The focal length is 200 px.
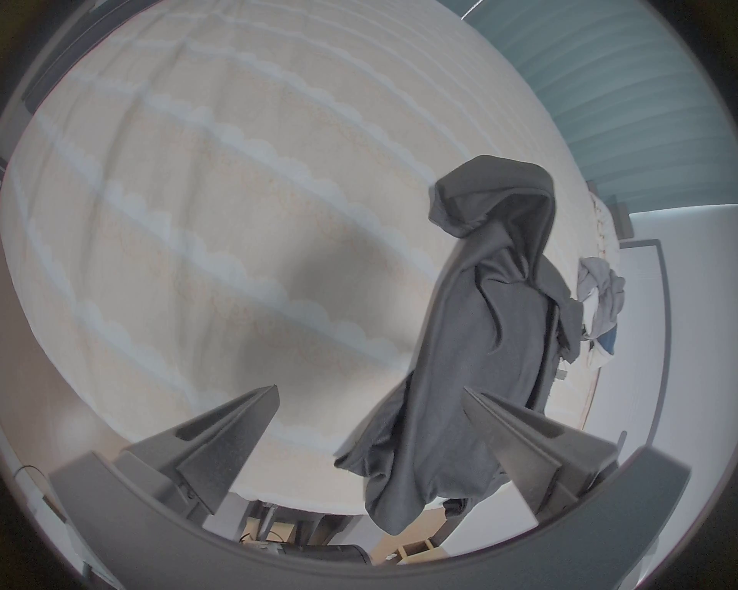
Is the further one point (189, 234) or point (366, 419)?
point (366, 419)

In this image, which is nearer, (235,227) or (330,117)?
(235,227)

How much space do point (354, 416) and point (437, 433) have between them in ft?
0.288

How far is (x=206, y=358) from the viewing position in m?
0.094

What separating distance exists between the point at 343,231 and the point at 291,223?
3.4 centimetres

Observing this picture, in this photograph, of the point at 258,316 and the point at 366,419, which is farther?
the point at 366,419

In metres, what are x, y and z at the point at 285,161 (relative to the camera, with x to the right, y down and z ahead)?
(-0.055, -0.089, 0.112)

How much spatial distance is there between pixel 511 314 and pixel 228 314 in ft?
0.869

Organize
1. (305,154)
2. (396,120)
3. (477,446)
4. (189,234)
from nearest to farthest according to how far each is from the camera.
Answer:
(189,234) < (305,154) < (396,120) < (477,446)

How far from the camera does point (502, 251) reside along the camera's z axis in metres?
0.164

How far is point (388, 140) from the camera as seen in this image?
14.3 centimetres

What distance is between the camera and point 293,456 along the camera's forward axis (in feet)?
0.362

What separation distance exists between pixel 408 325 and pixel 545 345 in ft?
0.932

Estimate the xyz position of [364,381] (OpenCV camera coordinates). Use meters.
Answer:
(-0.003, 0.061, 0.134)

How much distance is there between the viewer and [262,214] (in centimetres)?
10.8

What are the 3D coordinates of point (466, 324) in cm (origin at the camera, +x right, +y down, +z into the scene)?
(8.7, 2.6, 16.6)

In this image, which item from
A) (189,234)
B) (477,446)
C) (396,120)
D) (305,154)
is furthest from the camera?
(477,446)

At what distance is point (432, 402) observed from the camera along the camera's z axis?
5.98 inches

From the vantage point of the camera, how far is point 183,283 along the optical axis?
0.089m

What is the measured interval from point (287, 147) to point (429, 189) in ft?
0.393

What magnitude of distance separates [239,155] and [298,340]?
12.6cm

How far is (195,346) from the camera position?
92 millimetres

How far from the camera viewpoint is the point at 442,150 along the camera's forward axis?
0.168 metres
